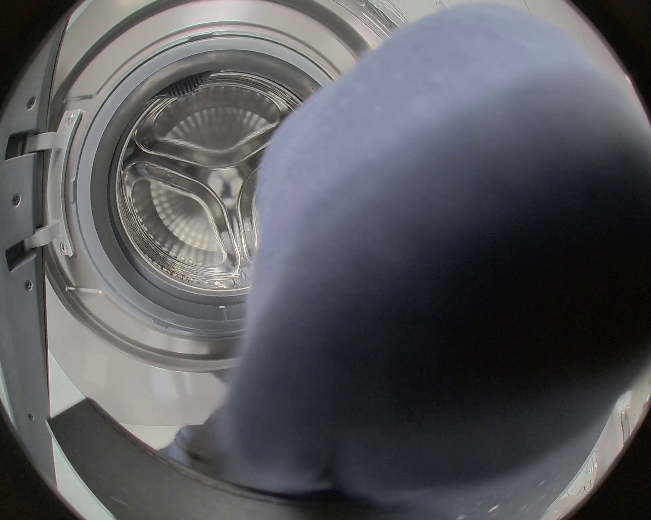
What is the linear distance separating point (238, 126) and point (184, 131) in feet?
0.404

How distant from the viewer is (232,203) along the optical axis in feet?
1.256

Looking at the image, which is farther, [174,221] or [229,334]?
[174,221]

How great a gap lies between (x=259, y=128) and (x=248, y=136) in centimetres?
3.7

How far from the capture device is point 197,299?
8.27 inches

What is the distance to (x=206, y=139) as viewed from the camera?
294 mm

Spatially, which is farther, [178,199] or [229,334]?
[178,199]

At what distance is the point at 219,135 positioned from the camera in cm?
30.4

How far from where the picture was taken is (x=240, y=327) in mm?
203

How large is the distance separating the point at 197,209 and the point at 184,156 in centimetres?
12.5

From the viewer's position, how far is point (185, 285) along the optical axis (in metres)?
0.210

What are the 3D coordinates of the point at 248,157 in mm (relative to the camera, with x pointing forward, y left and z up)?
(354, 181, 237)

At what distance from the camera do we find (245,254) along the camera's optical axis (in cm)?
46.3

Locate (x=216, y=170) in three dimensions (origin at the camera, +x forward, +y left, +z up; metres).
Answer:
(0.332, 0.247, 0.201)

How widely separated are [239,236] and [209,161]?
19.9 centimetres

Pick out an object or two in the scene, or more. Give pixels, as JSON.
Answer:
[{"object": "blue cloth", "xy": [441, 270]}]

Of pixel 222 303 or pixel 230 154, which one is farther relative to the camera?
pixel 230 154

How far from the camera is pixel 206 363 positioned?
192mm
